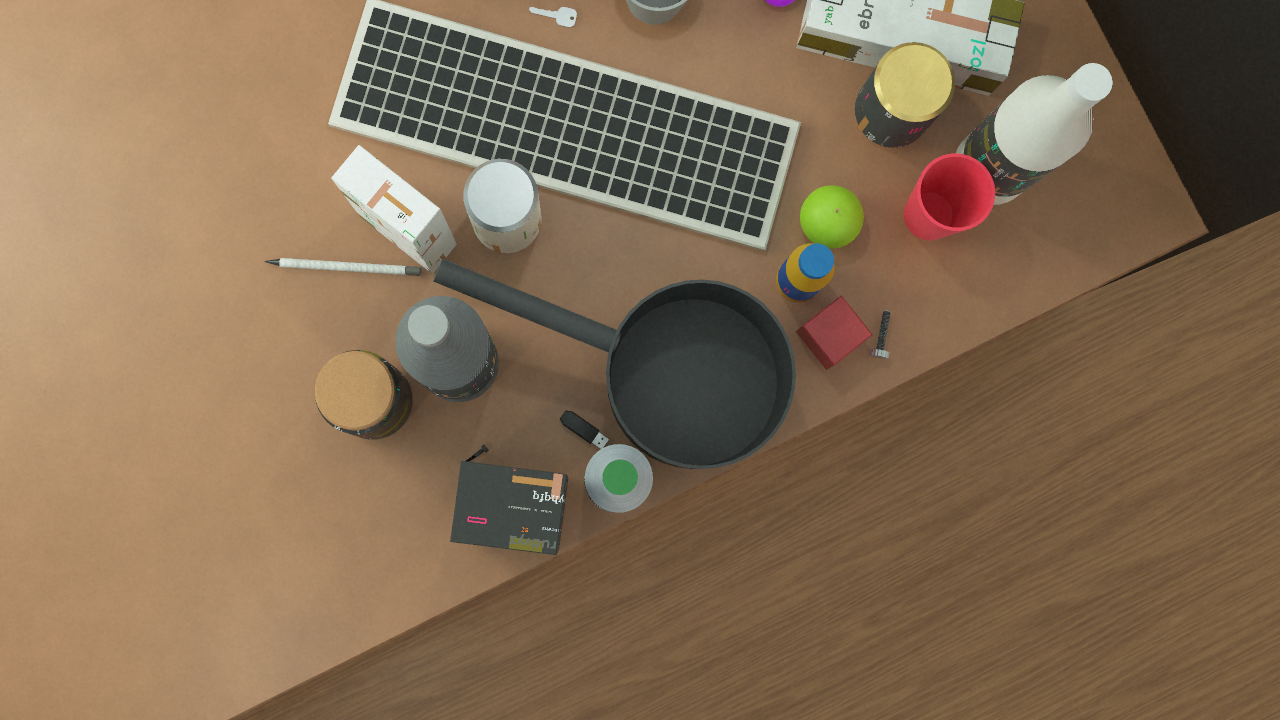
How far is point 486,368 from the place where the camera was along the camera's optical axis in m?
1.35

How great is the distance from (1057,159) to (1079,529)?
3.010ft

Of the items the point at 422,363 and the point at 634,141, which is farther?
the point at 634,141

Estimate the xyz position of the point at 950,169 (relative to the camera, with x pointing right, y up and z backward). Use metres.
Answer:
(0.287, 0.176, -1.437)

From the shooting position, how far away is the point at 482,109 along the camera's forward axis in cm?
148.5

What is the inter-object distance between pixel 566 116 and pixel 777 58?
0.21 meters

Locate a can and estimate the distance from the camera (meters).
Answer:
[503, 205], 1.370 meters

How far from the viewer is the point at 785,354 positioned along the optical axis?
1416 mm

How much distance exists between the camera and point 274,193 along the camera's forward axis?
1486mm

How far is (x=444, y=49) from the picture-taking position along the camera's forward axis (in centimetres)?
148.9

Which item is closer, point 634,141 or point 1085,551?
point 634,141

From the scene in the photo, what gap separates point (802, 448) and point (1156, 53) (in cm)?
76.7

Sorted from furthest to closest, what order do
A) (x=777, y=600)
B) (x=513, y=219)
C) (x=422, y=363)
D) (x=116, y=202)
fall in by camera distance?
(x=777, y=600)
(x=116, y=202)
(x=513, y=219)
(x=422, y=363)

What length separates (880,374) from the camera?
1492mm

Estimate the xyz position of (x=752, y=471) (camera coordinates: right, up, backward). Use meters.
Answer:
(0.152, -0.151, -2.104)

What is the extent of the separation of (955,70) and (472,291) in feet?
1.66

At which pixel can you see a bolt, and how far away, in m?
(882, 338), 1.482 m

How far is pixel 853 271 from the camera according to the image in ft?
4.92

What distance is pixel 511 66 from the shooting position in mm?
1493
